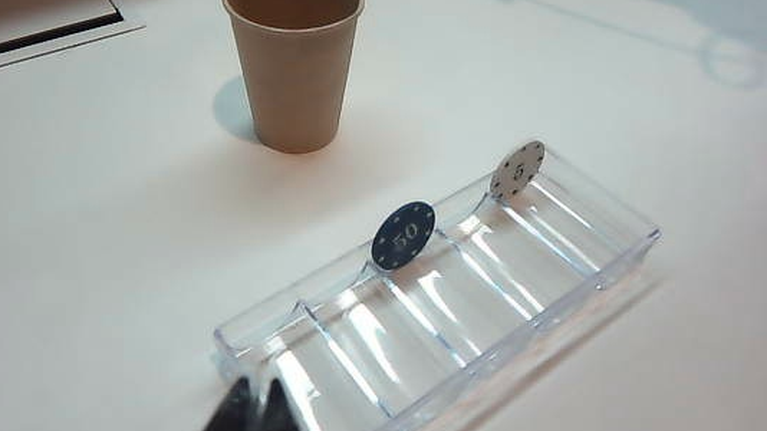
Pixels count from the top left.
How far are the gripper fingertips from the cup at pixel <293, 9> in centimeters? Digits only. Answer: 30.7
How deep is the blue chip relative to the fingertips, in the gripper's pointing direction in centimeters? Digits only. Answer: 18.5
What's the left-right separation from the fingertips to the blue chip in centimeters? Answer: 4.7 right
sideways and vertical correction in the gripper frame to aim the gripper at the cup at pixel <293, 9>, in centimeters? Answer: 0.9 left, then 3.6 down
